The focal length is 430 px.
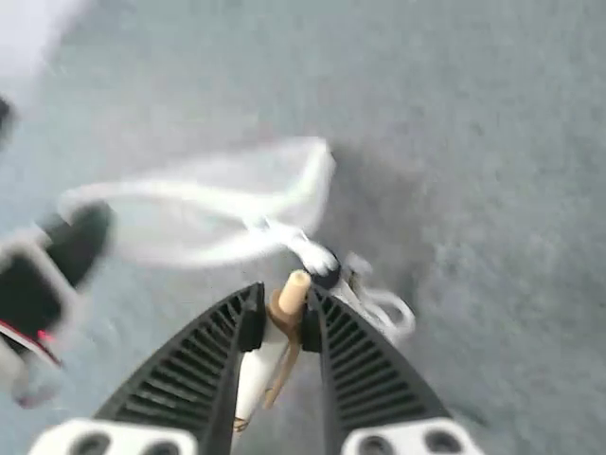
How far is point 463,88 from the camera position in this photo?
0.379m

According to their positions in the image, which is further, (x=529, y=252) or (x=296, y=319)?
(x=529, y=252)

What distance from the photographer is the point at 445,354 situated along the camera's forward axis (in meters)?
0.293

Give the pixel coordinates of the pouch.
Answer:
(204, 203)

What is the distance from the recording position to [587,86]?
1.107 ft

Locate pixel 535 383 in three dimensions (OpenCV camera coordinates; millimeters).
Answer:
(140, 97, 268)

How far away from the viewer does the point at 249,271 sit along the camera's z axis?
0.378m

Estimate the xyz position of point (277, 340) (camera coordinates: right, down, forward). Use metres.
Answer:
(-0.010, 0.034, 0.130)

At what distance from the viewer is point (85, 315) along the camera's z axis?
0.430m

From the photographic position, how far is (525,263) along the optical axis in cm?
29.6

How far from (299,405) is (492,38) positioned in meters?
0.356

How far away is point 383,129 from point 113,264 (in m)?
0.305

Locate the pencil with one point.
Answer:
[286,297]

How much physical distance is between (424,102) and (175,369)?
35.3 centimetres

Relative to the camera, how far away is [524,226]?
305 mm

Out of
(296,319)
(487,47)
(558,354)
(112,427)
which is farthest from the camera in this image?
(487,47)

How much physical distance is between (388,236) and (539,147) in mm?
131

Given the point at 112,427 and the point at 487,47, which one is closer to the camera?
the point at 112,427

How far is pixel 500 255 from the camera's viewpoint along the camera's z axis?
0.303 metres
